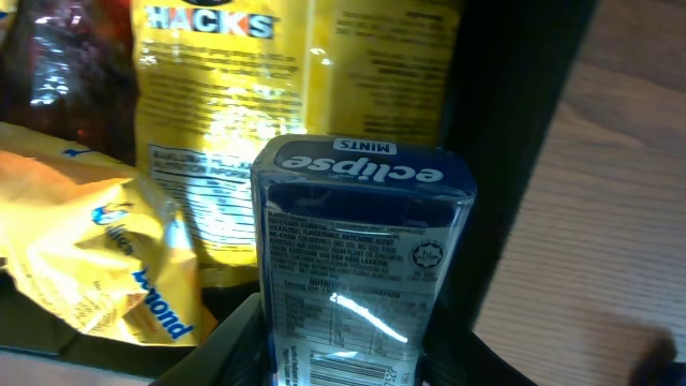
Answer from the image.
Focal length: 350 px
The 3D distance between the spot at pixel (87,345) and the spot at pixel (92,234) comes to 49 millimetres.
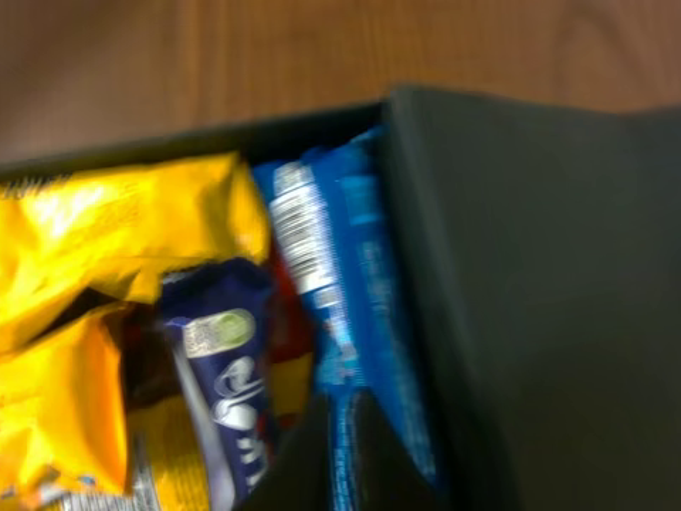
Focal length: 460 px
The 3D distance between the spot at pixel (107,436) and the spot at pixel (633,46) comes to 345 millimetres.
